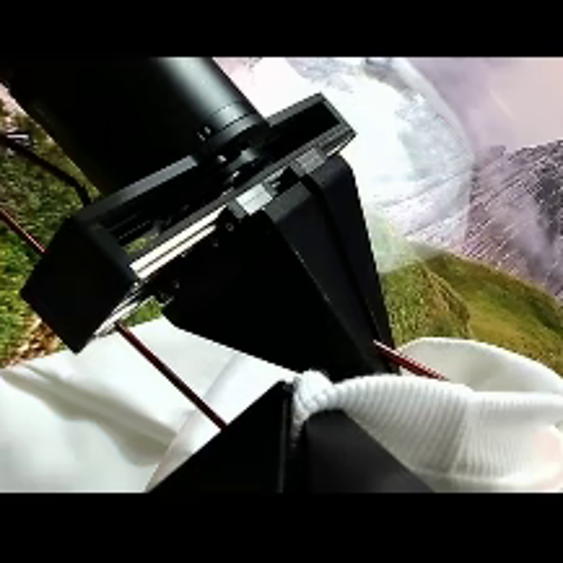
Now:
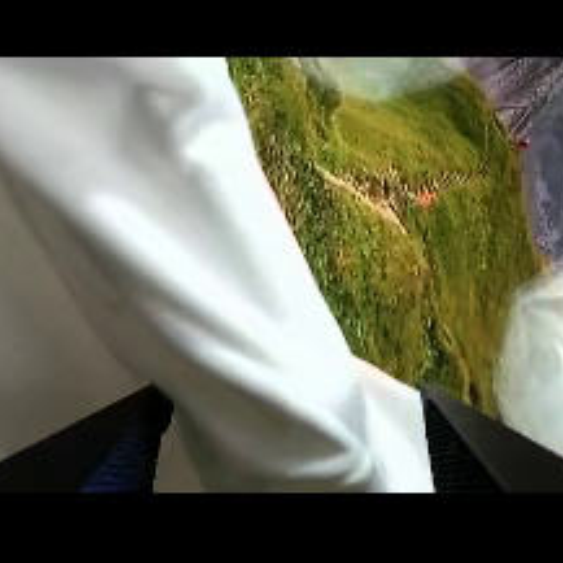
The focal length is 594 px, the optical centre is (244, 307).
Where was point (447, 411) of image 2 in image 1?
on the gripper
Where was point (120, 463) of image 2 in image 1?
on the gripper
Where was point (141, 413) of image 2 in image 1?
on the gripper
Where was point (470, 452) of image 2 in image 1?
on the gripper
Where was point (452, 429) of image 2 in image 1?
on the gripper
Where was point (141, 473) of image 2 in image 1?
on the gripper
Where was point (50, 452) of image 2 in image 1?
on the gripper
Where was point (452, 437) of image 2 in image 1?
on the gripper
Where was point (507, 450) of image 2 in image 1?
on the gripper
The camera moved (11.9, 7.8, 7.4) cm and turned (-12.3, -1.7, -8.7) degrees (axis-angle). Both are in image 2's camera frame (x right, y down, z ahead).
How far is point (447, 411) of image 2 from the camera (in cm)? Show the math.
Same point in image 1: it moves with the camera, so can't triangulate
Depth ≈ 14.3 cm
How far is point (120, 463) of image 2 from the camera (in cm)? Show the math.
Same point in image 1: it moves with the camera, so can't triangulate
Depth ≈ 13.2 cm
